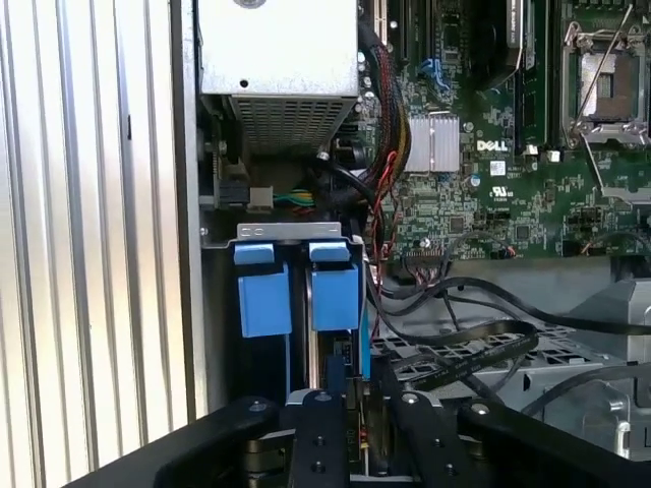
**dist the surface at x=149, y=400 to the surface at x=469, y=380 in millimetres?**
244

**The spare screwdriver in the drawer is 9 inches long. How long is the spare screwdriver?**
9 inches

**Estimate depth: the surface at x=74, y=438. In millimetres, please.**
310

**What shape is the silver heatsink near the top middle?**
The silver heatsink is roughly square.

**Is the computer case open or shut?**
The computer case is open, with its insides showing.

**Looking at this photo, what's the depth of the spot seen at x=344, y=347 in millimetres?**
182

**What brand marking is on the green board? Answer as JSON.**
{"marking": "DELL"}

